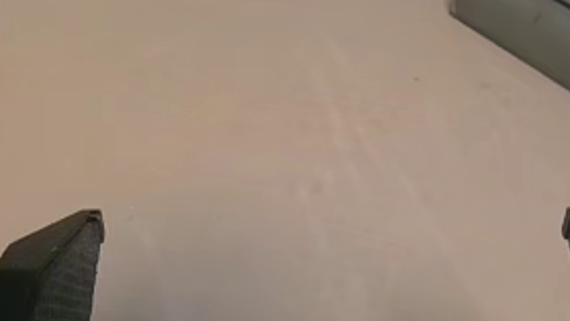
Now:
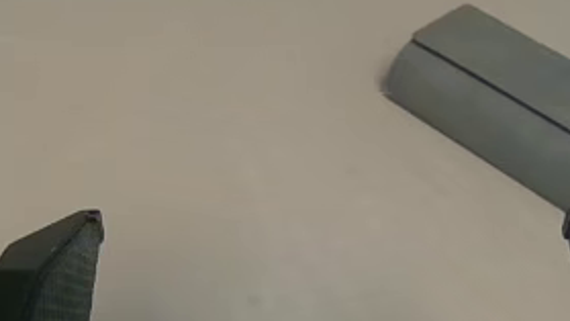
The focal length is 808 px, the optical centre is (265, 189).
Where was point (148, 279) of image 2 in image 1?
[220, 164]
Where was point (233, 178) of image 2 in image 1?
[303, 82]
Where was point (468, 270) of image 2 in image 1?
[532, 176]
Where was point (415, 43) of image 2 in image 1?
out of view
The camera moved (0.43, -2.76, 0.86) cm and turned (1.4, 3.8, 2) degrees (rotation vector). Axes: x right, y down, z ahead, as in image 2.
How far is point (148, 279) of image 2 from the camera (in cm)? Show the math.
In image 1: (220, 164)
Lens distortion: small
Without the rotation = (220, 164) rotated by (-1.4, -3.8, -2) degrees = (165, 186)
Parallax in y = 186 - 279 = -93 px
Pixels from centre = 186 - 189 = -3 px
Depth = (focal length * move down - pixels from centre * move ahead) / parallax = (808 * (-2.76) - (-3) * 0.86) / (-93) = (-2230.08 - (-2.58)) / (-93) = -2227.5 / (-93) = 24.0 cm
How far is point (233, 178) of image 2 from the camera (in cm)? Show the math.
In image 1: (303, 82)
Lens distortion: small
Without the rotation = (303, 82) rotated by (-1.4, -3.8, -2) degrees = (246, 102)
Parallax in y = 102 - 178 = -76 px
Pixels from centre = 102 - 189 = -87 px
Depth = (focal length * move down - pixels from centre * move ahead) / parallax = (808 * (-2.76) - (-87) * 0.86) / (-76) = (-2230.08 - (-74.82)) / (-76) = -2155.26 / (-76) = 28.4 cm
